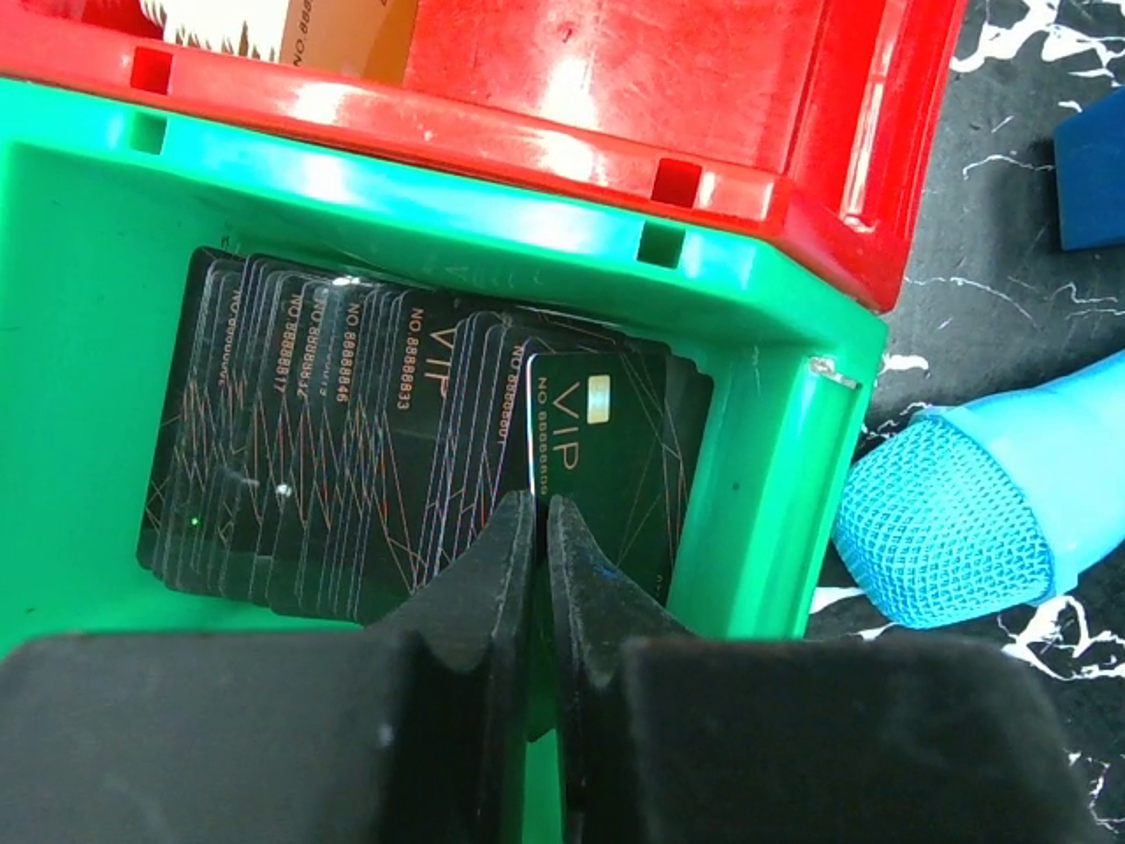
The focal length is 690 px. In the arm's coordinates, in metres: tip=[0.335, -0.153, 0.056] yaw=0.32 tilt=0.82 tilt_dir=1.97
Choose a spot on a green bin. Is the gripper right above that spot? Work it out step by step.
Green bin: pixel (115, 189)
Going straight down, the gripper lands at: (541, 511)
Gap right in the image ~ -0.088 m
Gap up in the image ~ 0.067 m
Image right, in the arm's axes = (cos(yaw), sin(yaw)) = (cos(0.32), sin(0.32)) = (0.949, 0.315)
Image up, in the arm's axes = (-sin(yaw), cos(yaw)) = (-0.315, 0.949)
Move = gap right * image right + gap up * image up = -0.088 * (0.949, 0.315) + 0.067 * (-0.315, 0.949) = (-0.105, 0.036) m
Goal = tip + move = (0.335, -0.153) + (-0.105, 0.036) = (0.230, -0.117) m
Distance to move = sqrt((-0.105)**2 + 0.036**2) = 0.111 m
Lined up (within 0.02 m)? 0.111 >= 0.02, so no
